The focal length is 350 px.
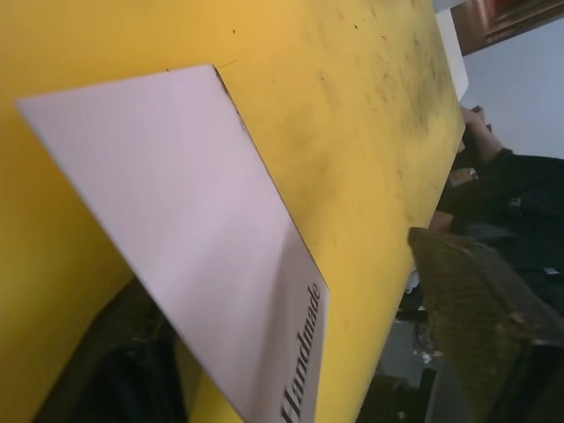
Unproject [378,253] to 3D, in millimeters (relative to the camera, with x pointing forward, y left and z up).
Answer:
(187, -52, -25)

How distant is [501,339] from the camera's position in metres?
0.062

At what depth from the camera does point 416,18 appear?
1.007 feet

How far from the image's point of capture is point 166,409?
6.3 cm

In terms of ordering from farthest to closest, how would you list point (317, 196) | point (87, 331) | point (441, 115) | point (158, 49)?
1. point (441, 115)
2. point (317, 196)
3. point (158, 49)
4. point (87, 331)

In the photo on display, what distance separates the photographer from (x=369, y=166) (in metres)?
0.193

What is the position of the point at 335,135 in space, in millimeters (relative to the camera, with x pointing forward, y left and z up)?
(168, -26, 35)

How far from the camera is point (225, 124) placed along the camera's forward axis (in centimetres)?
9.3

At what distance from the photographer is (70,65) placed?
0.079m

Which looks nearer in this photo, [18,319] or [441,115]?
[18,319]

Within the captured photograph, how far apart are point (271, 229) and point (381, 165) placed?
127mm

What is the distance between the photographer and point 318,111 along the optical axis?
160 mm

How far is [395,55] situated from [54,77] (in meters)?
0.232

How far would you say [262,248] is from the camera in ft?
0.286

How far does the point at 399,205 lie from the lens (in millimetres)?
218

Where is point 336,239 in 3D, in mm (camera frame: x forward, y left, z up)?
(157, -25, -14)

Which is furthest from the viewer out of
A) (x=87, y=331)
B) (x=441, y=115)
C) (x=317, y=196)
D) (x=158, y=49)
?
(x=441, y=115)

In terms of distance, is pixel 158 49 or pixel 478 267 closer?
pixel 478 267

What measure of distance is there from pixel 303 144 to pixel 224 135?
6.3cm

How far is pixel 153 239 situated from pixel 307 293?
0.200 feet

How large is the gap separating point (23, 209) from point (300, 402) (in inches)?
2.88

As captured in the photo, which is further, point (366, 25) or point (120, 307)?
point (366, 25)
